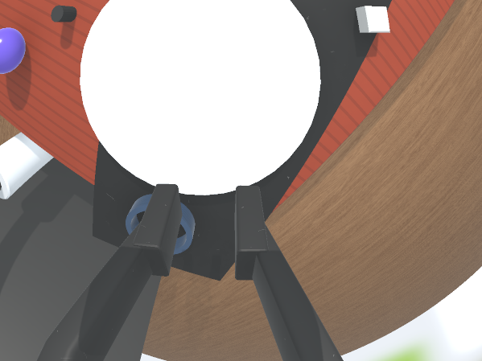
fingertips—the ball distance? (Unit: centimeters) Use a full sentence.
Measured at the fingertips, my distance to the ball is 27.4 cm.
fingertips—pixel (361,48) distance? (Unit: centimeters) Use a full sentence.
Measured at the fingertips, my distance to pixel (361,48) is 21.3 cm.
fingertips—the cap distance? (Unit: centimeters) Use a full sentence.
Measured at the fingertips, my distance to the cap is 23.1 cm.
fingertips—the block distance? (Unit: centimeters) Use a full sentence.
Measured at the fingertips, my distance to the block is 21.2 cm.
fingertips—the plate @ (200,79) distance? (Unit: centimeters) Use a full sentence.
Measured at the fingertips, my distance to the plate is 14.2 cm.
